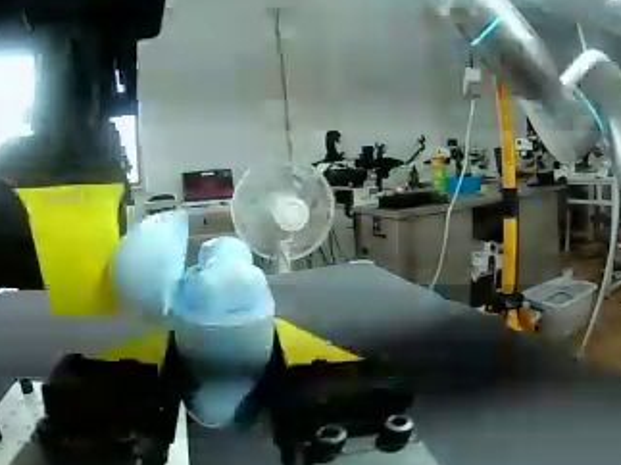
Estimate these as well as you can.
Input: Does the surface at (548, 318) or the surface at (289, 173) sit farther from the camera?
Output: surface at (548, 318)
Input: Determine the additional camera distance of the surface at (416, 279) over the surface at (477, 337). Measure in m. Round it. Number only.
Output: 1.3
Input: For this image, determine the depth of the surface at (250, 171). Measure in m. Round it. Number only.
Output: 1.2
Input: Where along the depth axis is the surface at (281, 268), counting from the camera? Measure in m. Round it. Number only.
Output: 1.2
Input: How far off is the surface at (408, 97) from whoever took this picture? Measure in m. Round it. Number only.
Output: 3.0
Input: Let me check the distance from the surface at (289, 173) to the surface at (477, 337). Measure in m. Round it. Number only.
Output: 1.0
